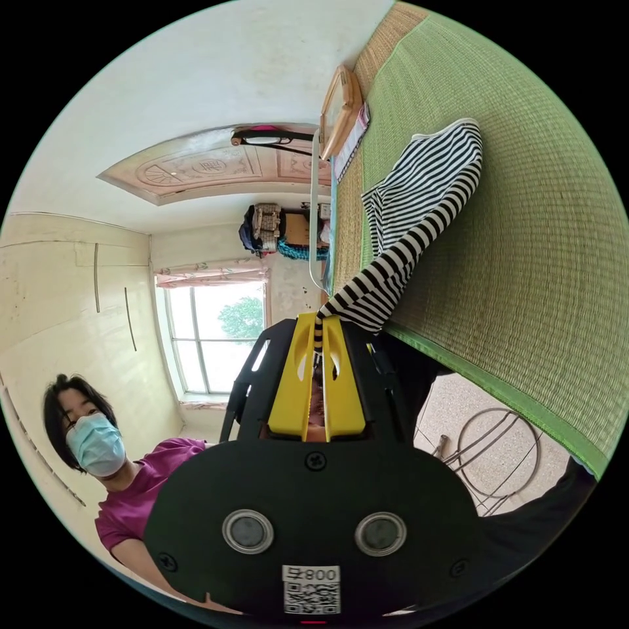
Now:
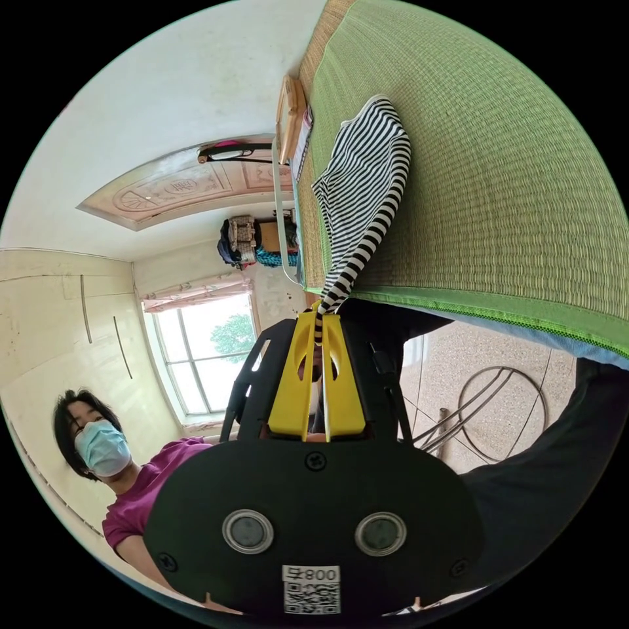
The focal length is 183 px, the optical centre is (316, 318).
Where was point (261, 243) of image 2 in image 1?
[284, 234]
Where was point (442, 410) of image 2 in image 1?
[443, 437]
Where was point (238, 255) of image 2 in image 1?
[260, 243]
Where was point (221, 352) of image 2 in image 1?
[226, 332]
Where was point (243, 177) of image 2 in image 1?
[276, 165]
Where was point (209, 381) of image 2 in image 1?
[212, 363]
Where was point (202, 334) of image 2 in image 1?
[211, 312]
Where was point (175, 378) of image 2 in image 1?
[179, 355]
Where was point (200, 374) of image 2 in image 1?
[204, 354]
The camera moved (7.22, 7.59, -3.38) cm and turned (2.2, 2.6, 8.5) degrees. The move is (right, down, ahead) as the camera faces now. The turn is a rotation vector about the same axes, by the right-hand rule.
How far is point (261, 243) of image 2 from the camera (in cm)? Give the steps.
Same point in image 1: (284, 234)
Lens distortion: small
Corrected for the turn = (284, 234) rotated by (-2.2, -2.6, -8.5) degrees = (264, 248)
Disparity in y = 248 - 243 = 5 px, too small to triangulate
Estimated depth: about 230.5 cm
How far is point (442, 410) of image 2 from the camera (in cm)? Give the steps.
Same point in image 1: (443, 437)
Lens distortion: too large to triangulate
Estimated depth: about 74.9 cm
